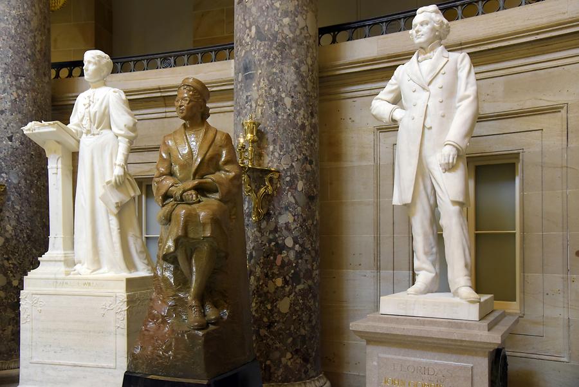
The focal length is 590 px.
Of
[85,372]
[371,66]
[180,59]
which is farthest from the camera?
[180,59]

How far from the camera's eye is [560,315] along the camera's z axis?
204 inches

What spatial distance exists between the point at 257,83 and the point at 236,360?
2.56 m

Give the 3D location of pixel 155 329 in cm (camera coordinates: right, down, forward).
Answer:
(-96, 98, 427)

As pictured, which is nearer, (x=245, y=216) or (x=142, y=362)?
(x=142, y=362)

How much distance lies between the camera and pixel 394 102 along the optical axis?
4.48 m

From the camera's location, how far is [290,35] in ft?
18.3

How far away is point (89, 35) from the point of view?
31.2 feet

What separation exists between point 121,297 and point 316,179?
6.73 feet

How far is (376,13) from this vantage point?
8.54 m

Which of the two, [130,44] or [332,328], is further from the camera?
[130,44]

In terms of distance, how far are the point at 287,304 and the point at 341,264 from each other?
1.01 metres

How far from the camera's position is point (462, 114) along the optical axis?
13.1 feet

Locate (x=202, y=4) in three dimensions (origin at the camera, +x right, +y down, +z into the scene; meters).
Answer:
(-1.37, -2.96, 9.30)

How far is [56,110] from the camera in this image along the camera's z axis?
7676 mm

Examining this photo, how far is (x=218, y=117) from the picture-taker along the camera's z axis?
6.96 metres

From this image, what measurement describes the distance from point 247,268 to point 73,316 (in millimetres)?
1546

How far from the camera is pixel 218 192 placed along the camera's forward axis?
4355 mm

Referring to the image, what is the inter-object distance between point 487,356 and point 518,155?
2.51 m

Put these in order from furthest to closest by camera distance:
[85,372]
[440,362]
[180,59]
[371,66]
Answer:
[180,59]
[371,66]
[85,372]
[440,362]

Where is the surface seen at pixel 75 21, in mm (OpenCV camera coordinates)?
(-3447, -2768, 9570)

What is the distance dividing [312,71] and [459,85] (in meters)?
1.93

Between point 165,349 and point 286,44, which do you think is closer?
point 165,349
